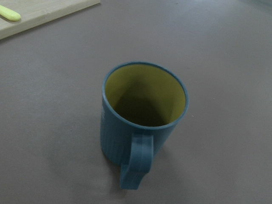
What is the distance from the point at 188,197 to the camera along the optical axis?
0.727 feet

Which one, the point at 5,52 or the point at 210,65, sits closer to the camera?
the point at 5,52

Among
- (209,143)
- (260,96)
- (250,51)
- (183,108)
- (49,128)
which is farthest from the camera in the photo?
(250,51)

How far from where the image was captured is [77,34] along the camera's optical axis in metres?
0.372

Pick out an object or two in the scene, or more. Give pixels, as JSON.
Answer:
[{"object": "cup", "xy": [143, 123]}]

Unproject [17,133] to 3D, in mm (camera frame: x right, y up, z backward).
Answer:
(-139, -35, -232)

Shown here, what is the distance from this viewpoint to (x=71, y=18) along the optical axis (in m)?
0.404

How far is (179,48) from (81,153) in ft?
0.945

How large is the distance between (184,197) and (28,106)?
22.1cm

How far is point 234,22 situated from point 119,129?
20.79 inches

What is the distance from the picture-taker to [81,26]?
0.393 m

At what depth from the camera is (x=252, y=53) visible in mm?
450

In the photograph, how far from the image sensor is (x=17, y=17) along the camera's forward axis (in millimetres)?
336

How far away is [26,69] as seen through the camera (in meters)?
0.295

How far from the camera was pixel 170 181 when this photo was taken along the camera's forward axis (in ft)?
0.751

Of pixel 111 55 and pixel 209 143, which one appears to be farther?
pixel 111 55

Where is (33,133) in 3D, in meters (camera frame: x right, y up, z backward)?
(-0.122, -0.036, -0.235)

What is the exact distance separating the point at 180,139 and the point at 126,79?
0.380 feet
